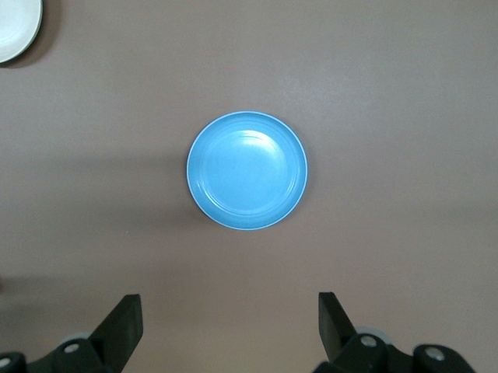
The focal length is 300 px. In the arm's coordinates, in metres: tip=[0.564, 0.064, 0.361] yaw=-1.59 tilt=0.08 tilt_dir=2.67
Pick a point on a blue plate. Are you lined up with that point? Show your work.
Blue plate: at (247, 172)
Going straight down, the gripper lands at: (249, 183)
Gap right in the image ≈ -0.004 m
Gap up in the image ≈ 0.019 m
Image right, in the arm's axes = (cos(yaw), sin(yaw)) = (cos(-1.59), sin(-1.59)) = (-0.019, -1.000)
Image up, in the arm's axes = (-sin(yaw), cos(yaw)) = (1.000, -0.019)
Move = gap right * image right + gap up * image up = -0.004 * (-0.019, -1.000) + 0.019 * (1.000, -0.019) = (0.019, 0.004) m
Target = tip + move = (0.564, 0.064) + (0.019, 0.004) = (0.583, 0.068) m
Distance to move = sqrt(0.019^2 + 0.004^2) = 0.019 m
Lined up (within 0.02 m)? 0.019 < 0.02, so yes
